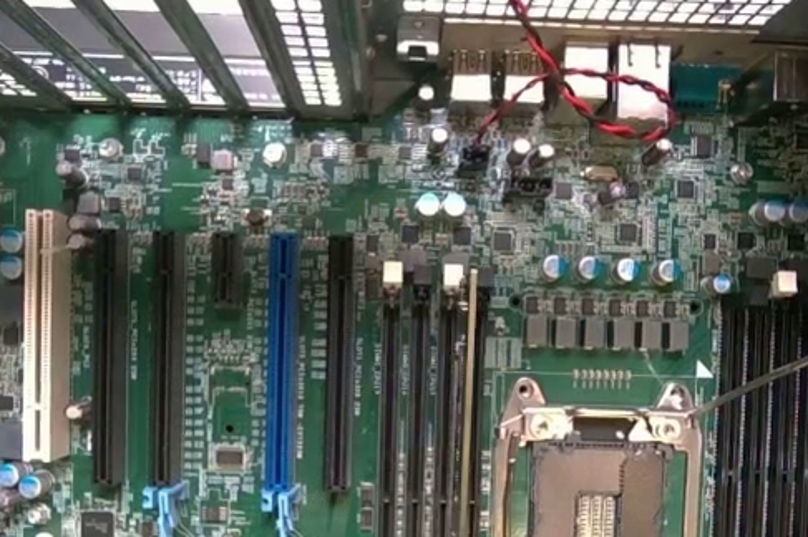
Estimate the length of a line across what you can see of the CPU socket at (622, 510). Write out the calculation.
Physical span: about 7.8 cm
Edges: (491, 506), (699, 513)
Span in pixels = sqrt((699 - 491)^2 + (513 - 506)^2) = 208 px
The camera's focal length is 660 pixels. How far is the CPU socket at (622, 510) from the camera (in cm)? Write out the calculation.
Distance = focal length * physical span / span in pixels = 660 * 7.8 / 208 = 24.8 cm
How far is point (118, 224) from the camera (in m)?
0.23
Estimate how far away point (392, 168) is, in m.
0.24
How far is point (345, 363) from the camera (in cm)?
23.1
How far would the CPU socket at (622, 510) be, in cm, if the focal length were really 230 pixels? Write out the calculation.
Distance = focal length * physical span / span in pixels = 230 * 7.8 / 208 = 8.6 cm
